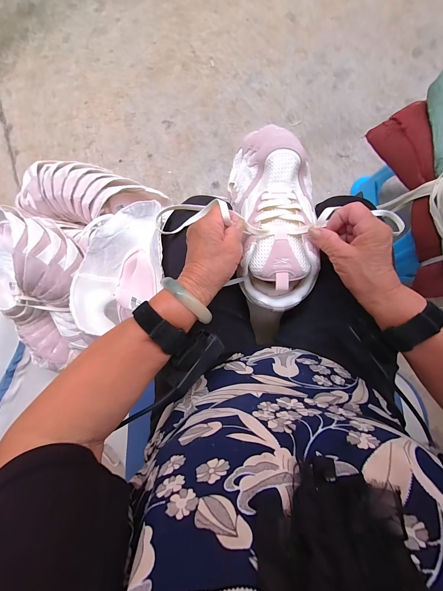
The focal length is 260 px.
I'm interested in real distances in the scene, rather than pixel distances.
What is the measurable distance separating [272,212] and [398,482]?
0.28 m

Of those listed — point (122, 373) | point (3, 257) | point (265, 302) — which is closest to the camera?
point (122, 373)

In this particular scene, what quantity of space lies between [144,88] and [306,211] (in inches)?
30.88

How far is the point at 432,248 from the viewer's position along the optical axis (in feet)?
1.50

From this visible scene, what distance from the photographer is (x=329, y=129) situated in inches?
29.97

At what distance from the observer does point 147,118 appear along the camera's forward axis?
798 millimetres

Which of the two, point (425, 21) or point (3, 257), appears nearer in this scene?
point (3, 257)

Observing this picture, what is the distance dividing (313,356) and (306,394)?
0.226 ft

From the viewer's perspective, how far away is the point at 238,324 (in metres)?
0.37

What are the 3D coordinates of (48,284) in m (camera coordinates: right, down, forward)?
(-0.365, -0.022, 0.538)

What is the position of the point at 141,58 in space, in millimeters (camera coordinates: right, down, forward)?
(-249, -738, 794)

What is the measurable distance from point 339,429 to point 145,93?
3.275 ft

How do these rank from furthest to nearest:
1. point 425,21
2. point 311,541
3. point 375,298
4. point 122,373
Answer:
1. point 425,21
2. point 375,298
3. point 122,373
4. point 311,541

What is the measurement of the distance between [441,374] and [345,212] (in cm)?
19.2

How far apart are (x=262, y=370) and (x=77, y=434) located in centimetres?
19.8

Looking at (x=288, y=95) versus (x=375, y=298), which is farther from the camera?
(x=288, y=95)

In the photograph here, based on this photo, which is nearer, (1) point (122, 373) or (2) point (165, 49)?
(1) point (122, 373)

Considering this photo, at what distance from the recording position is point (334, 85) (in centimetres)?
75.4

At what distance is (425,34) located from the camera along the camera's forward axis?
72.1 cm

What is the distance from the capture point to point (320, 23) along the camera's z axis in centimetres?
75.1

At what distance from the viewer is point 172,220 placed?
369 millimetres

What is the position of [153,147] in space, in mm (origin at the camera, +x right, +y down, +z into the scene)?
(-212, -461, 796)

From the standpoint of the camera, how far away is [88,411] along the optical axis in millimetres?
215
